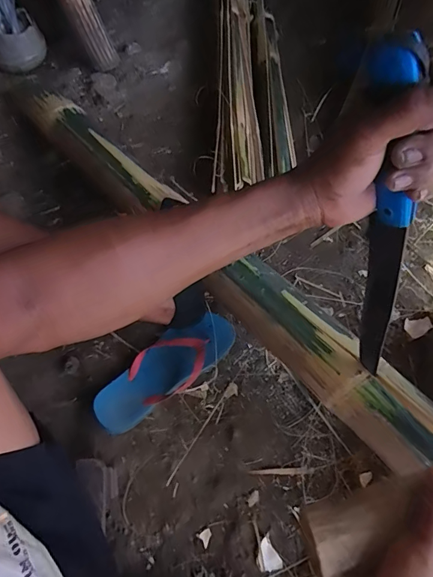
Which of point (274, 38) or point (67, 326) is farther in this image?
point (274, 38)

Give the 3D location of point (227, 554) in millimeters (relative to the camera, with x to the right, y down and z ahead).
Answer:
(16, 397, 595)

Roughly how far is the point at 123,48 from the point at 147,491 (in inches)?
44.54

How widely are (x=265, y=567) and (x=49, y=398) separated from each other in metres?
0.437

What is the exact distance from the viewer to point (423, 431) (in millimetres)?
439

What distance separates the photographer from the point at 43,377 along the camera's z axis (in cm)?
69.1

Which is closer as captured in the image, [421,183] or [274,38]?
[421,183]

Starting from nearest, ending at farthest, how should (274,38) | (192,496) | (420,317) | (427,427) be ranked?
(427,427)
(192,496)
(420,317)
(274,38)

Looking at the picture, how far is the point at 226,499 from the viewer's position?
62.5 cm

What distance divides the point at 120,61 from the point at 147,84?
11.4 cm

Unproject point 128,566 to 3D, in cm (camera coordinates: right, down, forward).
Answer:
(-13.4, 42.2, 60.2)

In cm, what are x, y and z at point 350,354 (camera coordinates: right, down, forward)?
(16.6, 8.2, 49.6)

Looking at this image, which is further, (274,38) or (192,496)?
(274,38)

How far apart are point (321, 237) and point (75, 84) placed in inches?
30.48

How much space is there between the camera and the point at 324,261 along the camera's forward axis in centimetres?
80.3

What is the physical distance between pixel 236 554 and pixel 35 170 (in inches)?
36.18

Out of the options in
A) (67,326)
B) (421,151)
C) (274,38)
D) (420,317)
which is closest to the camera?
(421,151)

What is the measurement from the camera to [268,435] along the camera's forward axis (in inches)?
26.06

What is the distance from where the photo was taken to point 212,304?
77.7 cm

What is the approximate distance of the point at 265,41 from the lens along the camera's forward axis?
42.64 inches

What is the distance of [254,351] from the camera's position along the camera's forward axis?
727 millimetres

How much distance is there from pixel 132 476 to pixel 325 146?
0.594m

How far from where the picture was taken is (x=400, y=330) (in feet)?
2.403
